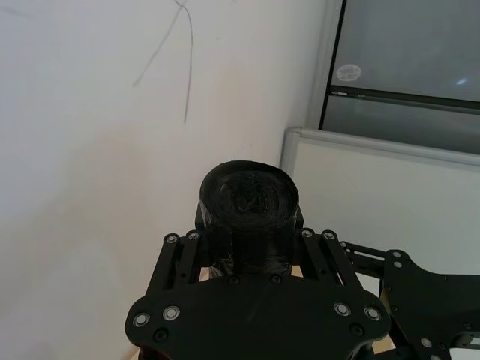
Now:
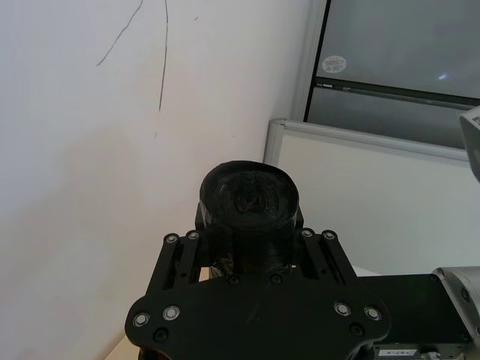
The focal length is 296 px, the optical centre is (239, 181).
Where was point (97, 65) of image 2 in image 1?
[134, 83]
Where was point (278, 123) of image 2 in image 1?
[294, 131]
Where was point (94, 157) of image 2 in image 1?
[129, 164]
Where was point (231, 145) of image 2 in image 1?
[248, 153]
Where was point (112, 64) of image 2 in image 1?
[146, 82]
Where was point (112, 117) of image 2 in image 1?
[144, 128]
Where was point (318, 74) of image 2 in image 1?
[333, 83]
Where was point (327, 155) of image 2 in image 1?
[342, 162]
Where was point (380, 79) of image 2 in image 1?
[395, 87]
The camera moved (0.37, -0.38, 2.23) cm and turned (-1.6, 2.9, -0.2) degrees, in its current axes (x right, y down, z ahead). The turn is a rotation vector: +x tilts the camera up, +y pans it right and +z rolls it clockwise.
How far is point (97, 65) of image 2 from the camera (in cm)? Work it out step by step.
In image 1: (134, 83)
Lens distortion: small
Without the rotation = (134, 83) rotated by (1.6, -2.9, 0.2) degrees = (116, 71)
Parallax in x = 116 − 97 = 19 px
Pixels from centre = 116 − 239 = -123 px
Depth = (focal length × move right − pixels from centre × move ahead) / parallax = (296 × 0.37 − (-123) × 2.23) / 19 = (109.52 − (-274.29)) / 19 = 383.81 / 19 = 20.2 cm
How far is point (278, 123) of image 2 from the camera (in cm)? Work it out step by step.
In image 1: (294, 131)
Lens distortion: small
Without the rotation = (294, 131) rotated by (1.6, -2.9, 0.2) degrees = (279, 123)
Parallax in x = 279 − 278 = 1 px, too small to triangulate
Depth by eye ≈ 70.1 cm
